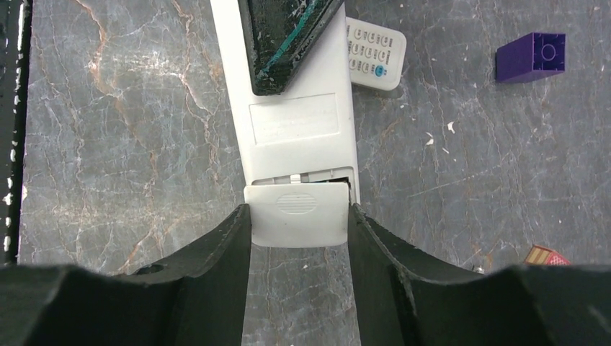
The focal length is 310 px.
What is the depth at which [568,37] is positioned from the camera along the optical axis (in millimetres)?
306

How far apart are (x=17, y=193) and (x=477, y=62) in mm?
403

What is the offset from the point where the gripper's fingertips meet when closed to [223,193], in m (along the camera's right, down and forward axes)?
(-0.066, -0.001, 0.109)

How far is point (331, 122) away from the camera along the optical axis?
13.6 cm

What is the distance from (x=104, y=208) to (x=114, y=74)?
10.6cm

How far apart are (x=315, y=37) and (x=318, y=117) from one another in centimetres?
3.2

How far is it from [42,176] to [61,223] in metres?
0.038

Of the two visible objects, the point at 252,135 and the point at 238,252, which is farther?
the point at 252,135

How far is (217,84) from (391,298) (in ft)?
0.749

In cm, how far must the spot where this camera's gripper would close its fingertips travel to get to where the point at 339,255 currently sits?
14.3

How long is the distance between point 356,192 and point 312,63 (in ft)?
0.199

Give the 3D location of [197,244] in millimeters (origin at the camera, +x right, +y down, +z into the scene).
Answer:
(-33, 21, 95)

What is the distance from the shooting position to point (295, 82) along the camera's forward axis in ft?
0.427

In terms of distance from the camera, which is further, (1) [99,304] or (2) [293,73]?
(2) [293,73]

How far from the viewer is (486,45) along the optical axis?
0.958 ft

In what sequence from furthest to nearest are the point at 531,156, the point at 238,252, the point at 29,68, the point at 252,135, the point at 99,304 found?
the point at 531,156 > the point at 29,68 > the point at 252,135 > the point at 238,252 > the point at 99,304

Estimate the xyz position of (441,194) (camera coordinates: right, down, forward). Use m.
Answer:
(0.128, 0.019, 0.290)

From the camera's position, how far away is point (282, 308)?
0.888 feet

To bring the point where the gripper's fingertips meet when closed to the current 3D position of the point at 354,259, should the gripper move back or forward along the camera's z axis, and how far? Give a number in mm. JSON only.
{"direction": "back", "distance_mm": 28}

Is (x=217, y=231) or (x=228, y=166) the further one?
(x=228, y=166)

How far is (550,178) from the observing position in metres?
0.309

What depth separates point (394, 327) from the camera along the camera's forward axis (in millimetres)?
69

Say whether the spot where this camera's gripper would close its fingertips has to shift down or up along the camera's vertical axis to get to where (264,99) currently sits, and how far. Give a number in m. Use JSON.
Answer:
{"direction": "up", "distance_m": 0.048}

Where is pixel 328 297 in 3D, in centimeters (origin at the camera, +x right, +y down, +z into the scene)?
(2.2, 11.0, 27.7)

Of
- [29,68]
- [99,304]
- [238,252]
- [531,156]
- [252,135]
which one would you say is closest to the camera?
[99,304]

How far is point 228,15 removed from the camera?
123 millimetres

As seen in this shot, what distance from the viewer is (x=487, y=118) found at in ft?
0.968
